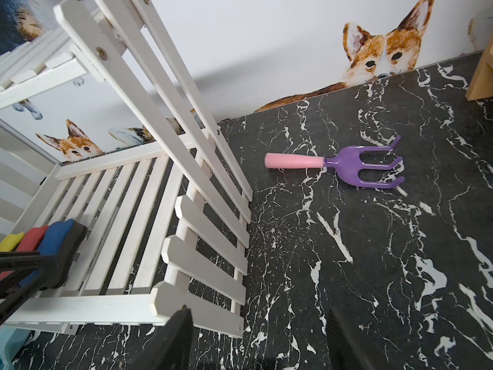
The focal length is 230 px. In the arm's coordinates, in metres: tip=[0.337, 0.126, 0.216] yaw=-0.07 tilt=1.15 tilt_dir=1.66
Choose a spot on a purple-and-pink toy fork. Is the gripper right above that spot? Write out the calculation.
Purple-and-pink toy fork: pixel (347, 164)
Going straight down, the gripper lands at: (320, 358)
Gap right in the image ≈ 0.079 m
Gap up in the image ≈ 0.231 m
Image right, in the arm's axes = (cos(yaw), sin(yaw)) = (cos(-0.07), sin(-0.07)) = (0.998, -0.070)
Image up, in the arm's axes = (-sin(yaw), cos(yaw)) = (0.070, 0.998)
Move = gap right · image right + gap up · image up = 0.079 · (0.998, -0.070) + 0.231 · (0.070, 0.998) = (0.095, 0.225) m
Goal = tip + move = (0.337, 0.126) + (0.095, 0.225) = (0.432, 0.351) m
Distance to move = √(0.095² + 0.225²) = 0.244 m
Lined up (within 0.02 m)? 0.244 ≥ 0.02, so no
